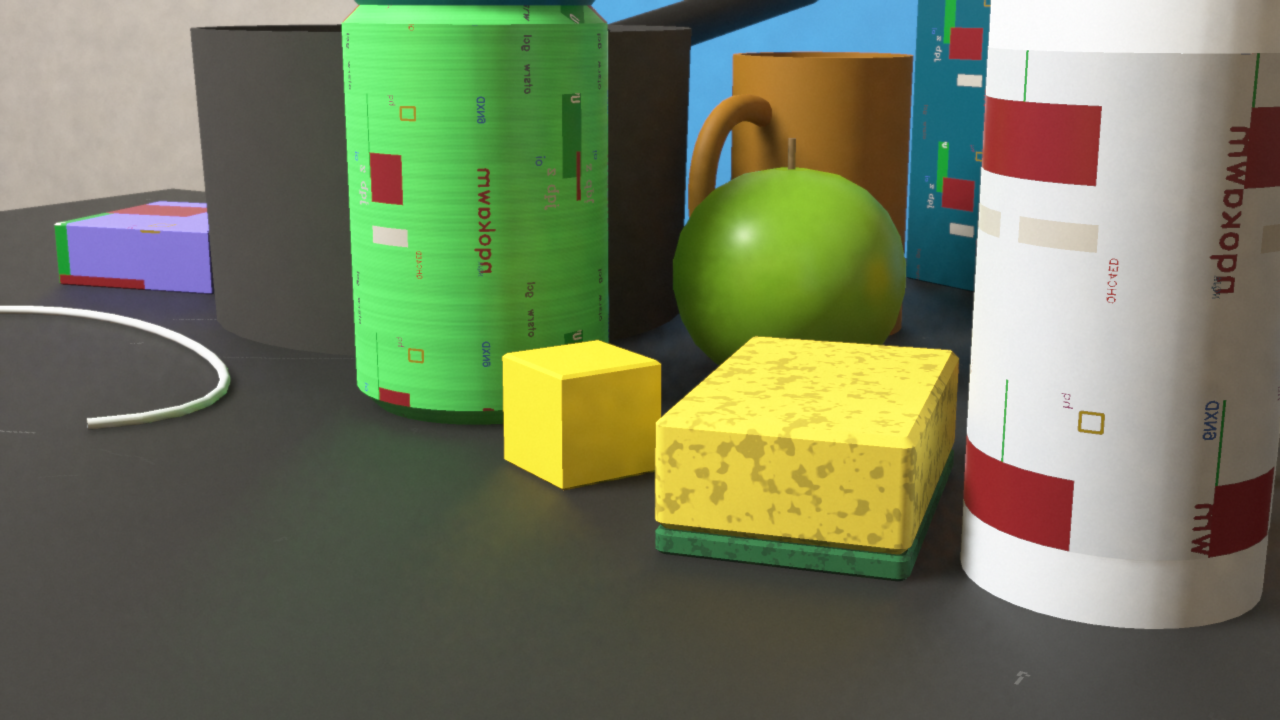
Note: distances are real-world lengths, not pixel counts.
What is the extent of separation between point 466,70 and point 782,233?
0.111 meters

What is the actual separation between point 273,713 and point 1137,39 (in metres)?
0.204

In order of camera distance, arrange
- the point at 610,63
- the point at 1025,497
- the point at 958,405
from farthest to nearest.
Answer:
the point at 610,63 → the point at 958,405 → the point at 1025,497

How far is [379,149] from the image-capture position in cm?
43.8

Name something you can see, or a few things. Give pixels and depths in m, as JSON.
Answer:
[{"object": "sponge", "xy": [809, 457], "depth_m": 0.331}]

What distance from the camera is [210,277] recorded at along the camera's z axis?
0.652 m

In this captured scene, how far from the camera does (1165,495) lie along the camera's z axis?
0.301 m

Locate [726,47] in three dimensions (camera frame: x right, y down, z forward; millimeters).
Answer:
(62, -223, 1067)

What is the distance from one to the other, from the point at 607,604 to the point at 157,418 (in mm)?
199

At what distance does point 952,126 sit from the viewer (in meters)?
0.660

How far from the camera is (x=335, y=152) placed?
52.4cm

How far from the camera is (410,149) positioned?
17.02 inches

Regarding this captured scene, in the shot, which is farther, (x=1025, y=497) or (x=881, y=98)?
(x=881, y=98)

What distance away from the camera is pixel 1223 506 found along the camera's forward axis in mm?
304

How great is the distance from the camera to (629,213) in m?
0.561

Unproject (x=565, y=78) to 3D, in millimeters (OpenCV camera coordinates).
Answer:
(-22, -82, 436)

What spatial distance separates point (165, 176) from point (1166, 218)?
3.447 meters

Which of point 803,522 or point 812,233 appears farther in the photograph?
point 812,233
